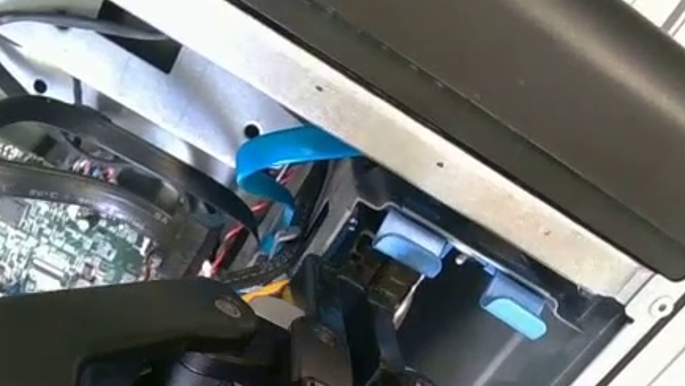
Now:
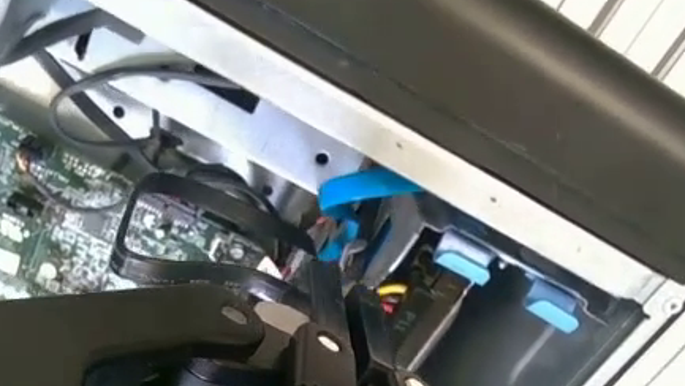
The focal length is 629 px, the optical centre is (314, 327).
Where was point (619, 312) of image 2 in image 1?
[596, 317]
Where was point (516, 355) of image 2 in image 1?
[477, 368]
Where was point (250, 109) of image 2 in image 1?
[166, 67]
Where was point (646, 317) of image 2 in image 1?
[629, 320]
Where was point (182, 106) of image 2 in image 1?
[88, 64]
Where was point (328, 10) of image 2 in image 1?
out of view
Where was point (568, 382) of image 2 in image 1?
out of view
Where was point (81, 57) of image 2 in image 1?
out of view
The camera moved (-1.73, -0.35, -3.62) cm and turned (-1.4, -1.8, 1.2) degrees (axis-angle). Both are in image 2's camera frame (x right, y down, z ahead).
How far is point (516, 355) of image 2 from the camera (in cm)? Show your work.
Match in image 1: (477, 368)
Lens distortion: small
Corrected for the turn = (477, 368) rotated by (1.4, 1.8, -1.2) degrees = (499, 349)
Disparity in x = 499 - 516 = -17 px
Pixels from centre = 499 - 314 = 185 px
Depth = (focal length * move right - pixels from centre * move ahead) / disparity = (629 * (-1.73) - 185 * (-3.62)) / (-17) = (-1088.17 - (-669.7)) / (-17) = -418.47 / (-17) = 24.6 cm
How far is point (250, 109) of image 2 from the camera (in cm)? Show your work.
Match in image 1: (166, 67)
Lens distortion: small
Corrected for the turn = (166, 67) rotated by (1.4, 1.8, -1.2) degrees = (180, 54)
Disparity in x = 180 - 250 = -70 px
Pixels from centre = 180 - 314 = -134 px
Depth = (focal length * move right - pixels from centre * move ahead) / disparity = (629 * (-1.73) - (-134) * (-3.62)) / (-70) = (-1088.17 - 485.08) / (-70) = -1573.25 / (-70) = 22.5 cm
